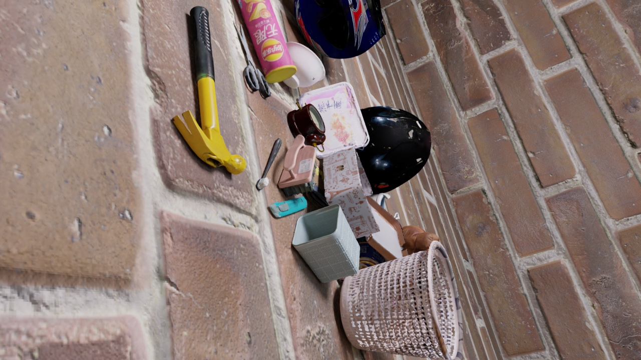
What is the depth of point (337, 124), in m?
1.080
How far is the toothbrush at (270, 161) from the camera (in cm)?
84.9
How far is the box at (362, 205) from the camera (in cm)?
100.6
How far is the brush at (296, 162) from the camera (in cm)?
89.8
